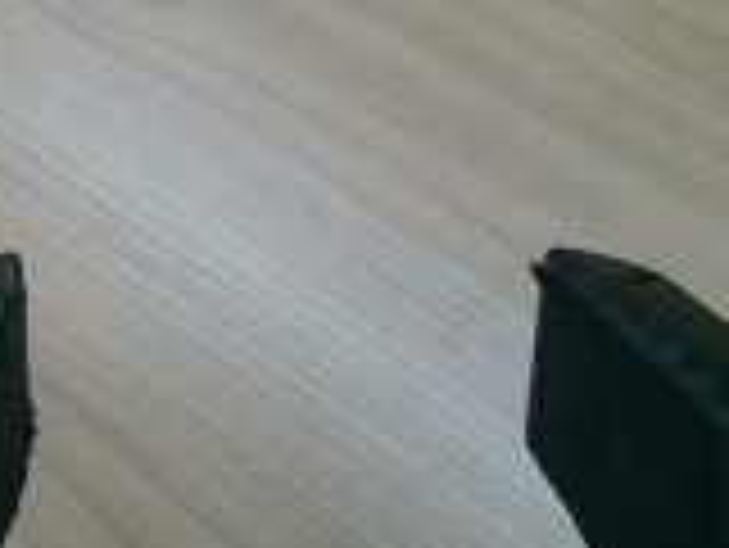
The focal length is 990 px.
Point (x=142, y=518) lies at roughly 18.2 cm from the camera.
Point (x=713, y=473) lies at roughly 7.8 cm from the camera.
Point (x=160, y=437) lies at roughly 19.0 cm from the camera.
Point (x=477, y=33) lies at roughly 24.1 cm from the camera.
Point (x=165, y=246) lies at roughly 20.9 cm from the camera.
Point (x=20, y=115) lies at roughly 22.3 cm from the camera.
